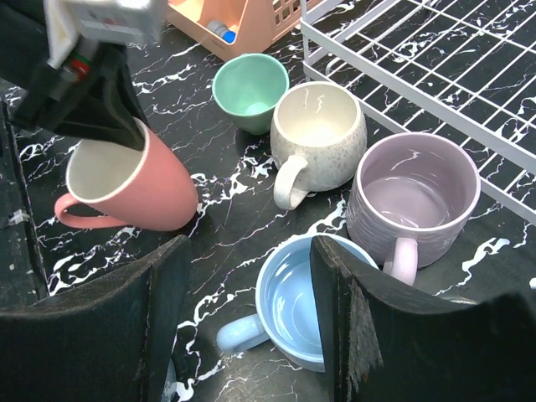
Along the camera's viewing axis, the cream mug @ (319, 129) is 33.4 cm out.
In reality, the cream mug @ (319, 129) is 8.8 cm wide.
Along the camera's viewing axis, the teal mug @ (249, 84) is 40.8 cm out.
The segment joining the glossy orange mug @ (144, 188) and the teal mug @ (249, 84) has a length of 21.2 cm.
